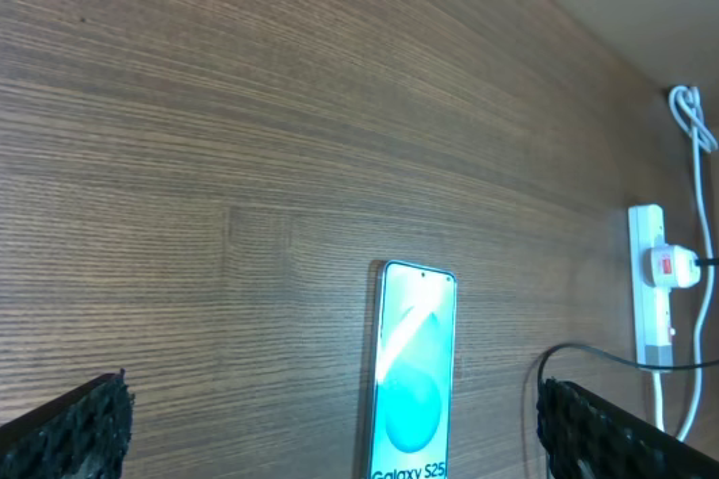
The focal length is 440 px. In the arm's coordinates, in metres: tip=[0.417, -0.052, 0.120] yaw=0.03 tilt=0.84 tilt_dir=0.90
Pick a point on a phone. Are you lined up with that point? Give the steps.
Phone: pixel (416, 297)
Going straight down, the gripper lands at: (169, 352)
Gap right in the picture ≈ 0.155 m
Gap up in the picture ≈ 0.029 m
Picture right, in the arm's axes = (cos(yaw), sin(yaw)) = (cos(0.03), sin(0.03)) = (1.000, 0.030)
Picture up, in the arm's axes = (-sin(yaw), cos(yaw)) = (-0.030, 1.000)
Move = gap right × picture right + gap up × picture up = 0.155 × (1.000, 0.030) + 0.029 × (-0.030, 1.000) = (0.154, 0.034) m
New position = tip + move = (0.417, -0.052) + (0.154, 0.034) = (0.571, -0.018) m
Distance to move = √(0.154² + 0.034²) = 0.158 m
Lined up (within 0.02 m)? 0.158 ≥ 0.02, so no
